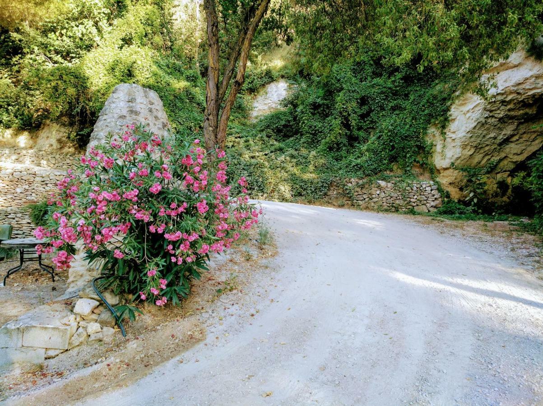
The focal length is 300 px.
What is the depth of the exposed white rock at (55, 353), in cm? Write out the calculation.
Endpoints: (44, 354), (65, 351)
Real size ≈ 21.2 cm
Size in pixels = √((65 - 44)² + (354 - 351)²) = 21 px
Distance from the camera = focal length · real size / size in pixels = 300 · 21.2 / 21 = 302.9 cm
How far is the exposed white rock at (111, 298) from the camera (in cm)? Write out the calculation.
Endpoints: (107, 290), (116, 304)
Real size ≈ 20.0 cm
Size in pixels = √((116 - 107)² + (304 - 290)²) = 17 px
Distance from the camera = focal length · real size / size in pixels = 300 · 20.0 / 17 = 352.9 cm
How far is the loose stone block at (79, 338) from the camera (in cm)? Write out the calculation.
Endpoints: (85, 327), (70, 348)
Real size ≈ 27.8 cm
Size in pixels = √((85 - 70)² + (348 - 327)²) = 26 px
Distance from the camera = focal length · real size / size in pixels = 300 · 27.8 / 26 = 320.8 cm
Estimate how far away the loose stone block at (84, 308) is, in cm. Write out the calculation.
Endpoints: (74, 304), (99, 304)
Real size ≈ 27.1 cm
Size in pixels = 99 - 74 = 25 px
Distance from the camera = focal length · real size / size in pixels = 300 · 27.1 / 25 = 325.2 cm
